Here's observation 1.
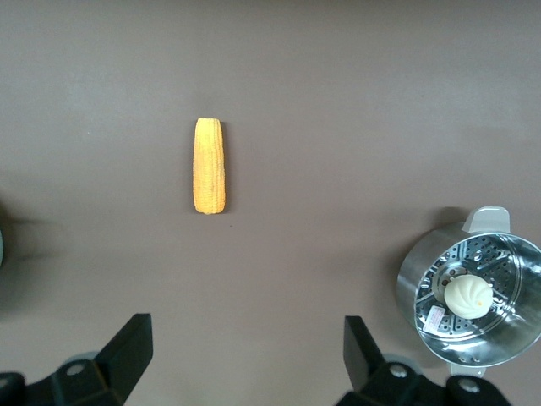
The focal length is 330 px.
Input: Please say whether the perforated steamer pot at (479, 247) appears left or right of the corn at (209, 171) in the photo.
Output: right
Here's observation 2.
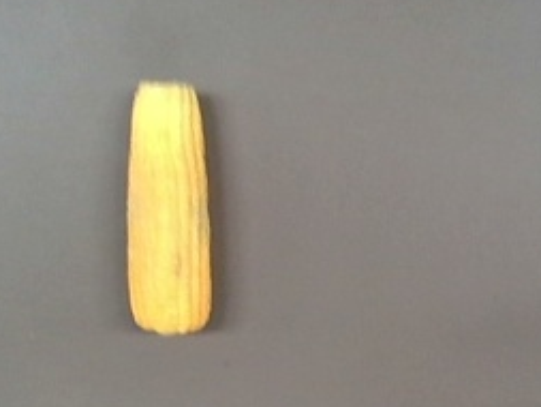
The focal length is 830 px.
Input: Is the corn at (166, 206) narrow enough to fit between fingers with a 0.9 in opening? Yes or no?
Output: no
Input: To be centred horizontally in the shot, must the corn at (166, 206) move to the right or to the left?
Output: right
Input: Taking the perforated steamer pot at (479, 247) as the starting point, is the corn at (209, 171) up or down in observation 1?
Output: up
